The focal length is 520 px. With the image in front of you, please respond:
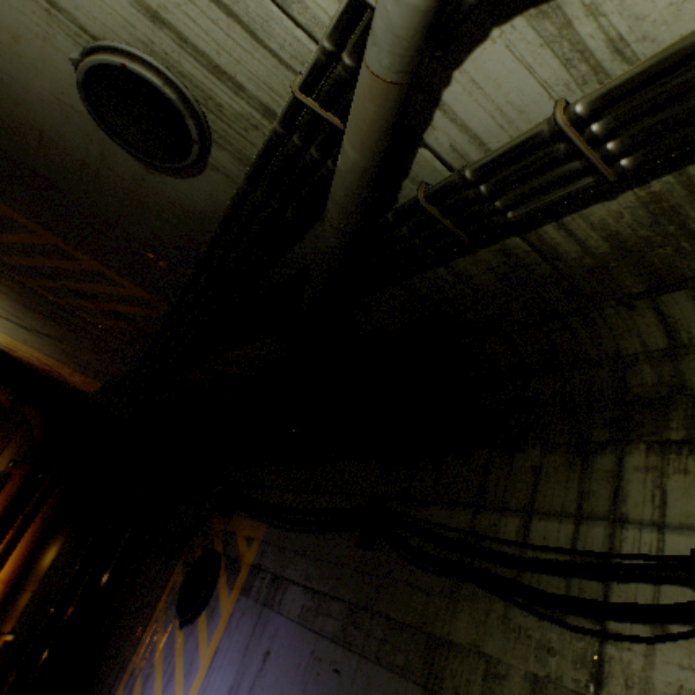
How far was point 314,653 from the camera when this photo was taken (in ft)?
13.9

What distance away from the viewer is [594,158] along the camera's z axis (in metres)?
2.15

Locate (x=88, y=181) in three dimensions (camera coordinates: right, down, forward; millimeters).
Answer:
(-2027, -1314, 4014)

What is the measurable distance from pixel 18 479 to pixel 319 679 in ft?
31.0

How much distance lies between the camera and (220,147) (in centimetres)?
312

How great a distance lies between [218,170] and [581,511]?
3.04 meters

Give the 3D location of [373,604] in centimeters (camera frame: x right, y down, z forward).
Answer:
(19, 189, 400)

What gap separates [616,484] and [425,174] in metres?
2.04

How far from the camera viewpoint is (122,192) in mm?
3979

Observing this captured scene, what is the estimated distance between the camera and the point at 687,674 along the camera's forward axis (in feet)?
7.61

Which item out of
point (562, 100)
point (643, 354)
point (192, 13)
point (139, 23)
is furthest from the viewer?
point (643, 354)

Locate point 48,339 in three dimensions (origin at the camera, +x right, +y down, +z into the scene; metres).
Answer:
(-5.10, -0.18, 8.92)

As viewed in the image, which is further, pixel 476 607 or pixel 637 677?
pixel 476 607

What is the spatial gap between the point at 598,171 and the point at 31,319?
8.53 meters

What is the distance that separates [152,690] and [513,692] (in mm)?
4727

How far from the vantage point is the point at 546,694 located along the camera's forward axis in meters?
2.73

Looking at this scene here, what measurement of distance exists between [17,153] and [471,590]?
4608 mm

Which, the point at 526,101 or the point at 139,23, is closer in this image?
the point at 526,101

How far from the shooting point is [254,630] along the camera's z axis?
5.04m

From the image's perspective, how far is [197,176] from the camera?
3.46 m

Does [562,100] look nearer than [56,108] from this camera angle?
Yes

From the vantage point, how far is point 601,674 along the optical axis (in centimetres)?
258

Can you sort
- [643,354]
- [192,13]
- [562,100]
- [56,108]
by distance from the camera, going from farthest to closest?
1. [56,108]
2. [643,354]
3. [192,13]
4. [562,100]
